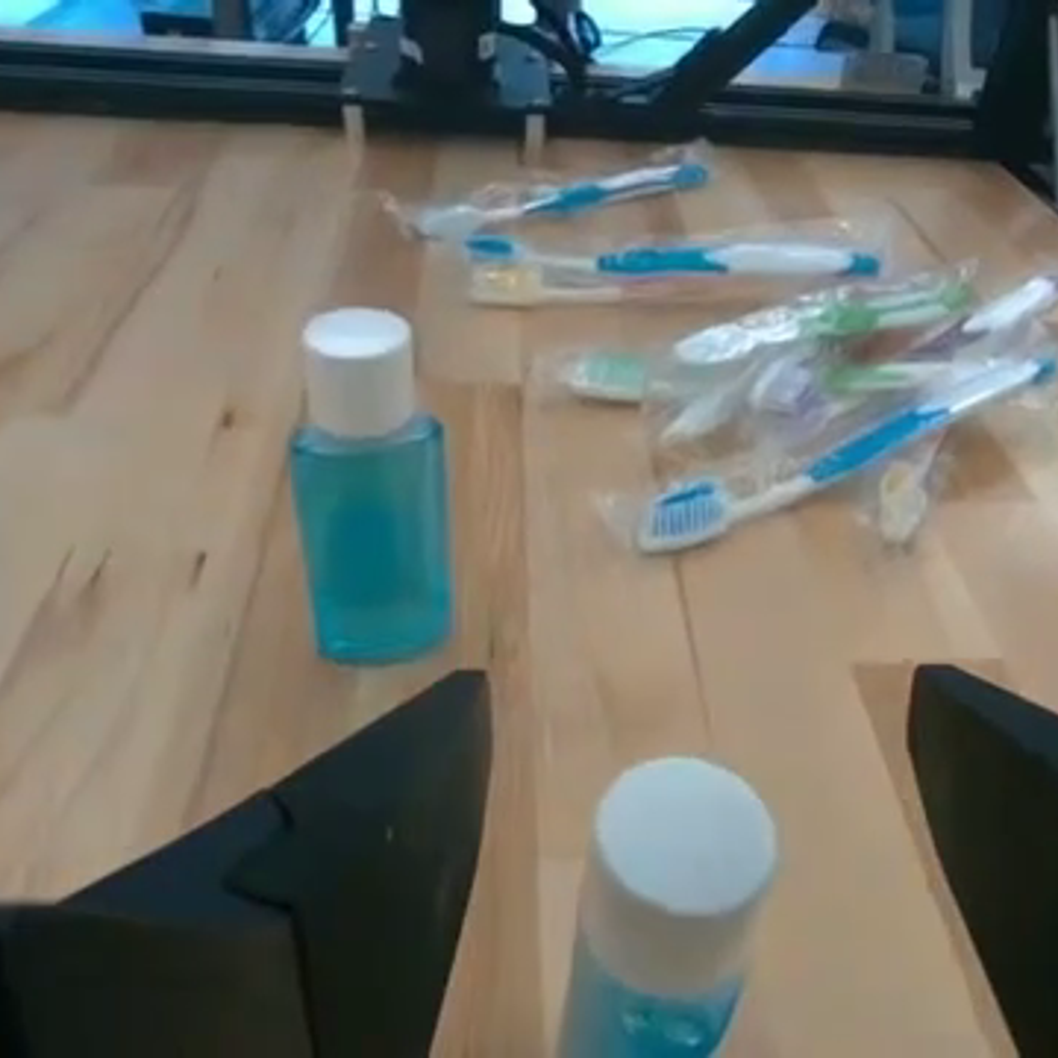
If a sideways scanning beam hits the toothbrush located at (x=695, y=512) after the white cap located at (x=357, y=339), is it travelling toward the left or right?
Right

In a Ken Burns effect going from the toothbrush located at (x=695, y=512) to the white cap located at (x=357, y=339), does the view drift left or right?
Left

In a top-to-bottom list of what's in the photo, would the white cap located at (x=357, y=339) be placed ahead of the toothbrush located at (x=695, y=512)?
Yes

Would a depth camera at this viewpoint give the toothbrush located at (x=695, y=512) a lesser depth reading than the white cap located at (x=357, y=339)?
No

